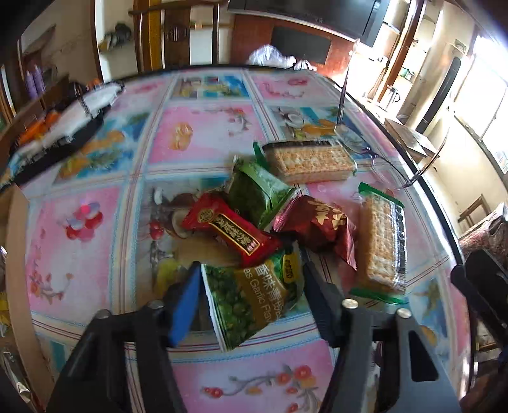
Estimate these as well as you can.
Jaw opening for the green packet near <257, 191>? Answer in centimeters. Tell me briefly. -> In reality, the green packet near <257, 191> is 4.2 centimeters wide.
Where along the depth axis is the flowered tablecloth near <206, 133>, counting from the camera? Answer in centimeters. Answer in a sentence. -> Along the camera's viewing axis, the flowered tablecloth near <206, 133> is 20.3 centimeters out.
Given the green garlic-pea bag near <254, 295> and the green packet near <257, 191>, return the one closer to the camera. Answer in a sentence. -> Between the green garlic-pea bag near <254, 295> and the green packet near <257, 191>, the one more in the foreground is the green garlic-pea bag.
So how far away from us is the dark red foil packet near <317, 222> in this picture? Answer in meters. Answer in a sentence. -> From the viewpoint of this photo, the dark red foil packet near <317, 222> is 0.123 meters away.
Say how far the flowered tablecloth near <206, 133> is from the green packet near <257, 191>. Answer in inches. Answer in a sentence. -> In the real scene, the flowered tablecloth near <206, 133> and the green packet near <257, 191> are separated by 4.6 inches, point to point.
